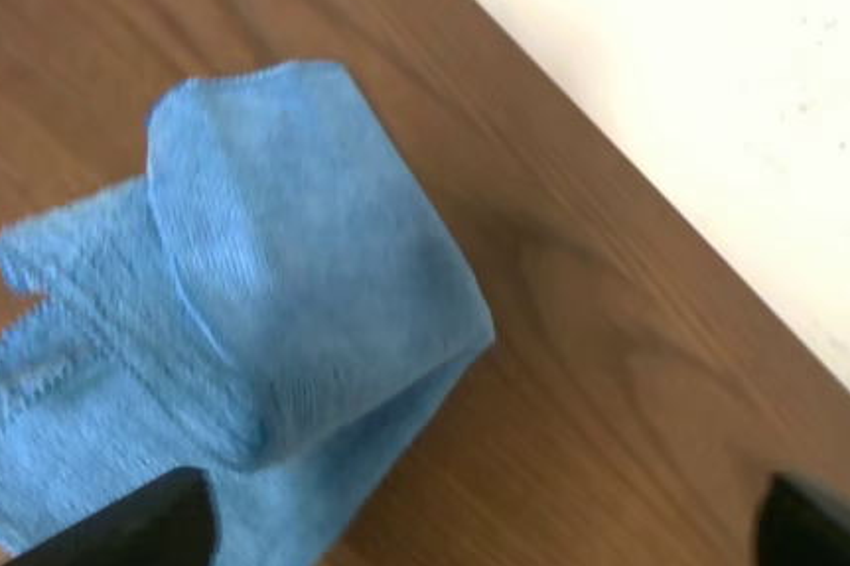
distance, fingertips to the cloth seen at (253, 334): 13.2 cm
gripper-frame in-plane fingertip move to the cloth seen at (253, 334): left: 7.2 cm, down: 3.4 cm
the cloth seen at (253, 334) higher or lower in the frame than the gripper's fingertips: higher
